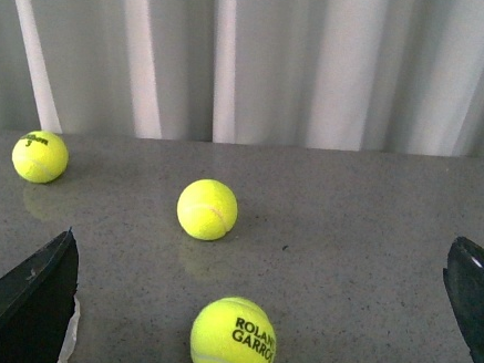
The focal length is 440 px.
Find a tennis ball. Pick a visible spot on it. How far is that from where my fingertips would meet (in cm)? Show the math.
Where the fingertips would meet: pixel (253, 247), depth ≈ 10.0 cm
Tennis ball: pixel (234, 342), depth ≈ 32.9 cm
Ahead = object depth − fingertip depth = 32.9 − 10.0 = 22.9 cm
Right of the fingertips ≈ 0.4 cm
Down from the fingertips ≈ 12.3 cm
Total distance = √(ahead² + right² + down²) = √(22.9² + 0.4² + 12.3²) = 26.0 cm
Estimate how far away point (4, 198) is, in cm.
56.4
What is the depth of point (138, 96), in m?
0.68
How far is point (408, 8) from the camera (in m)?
0.61
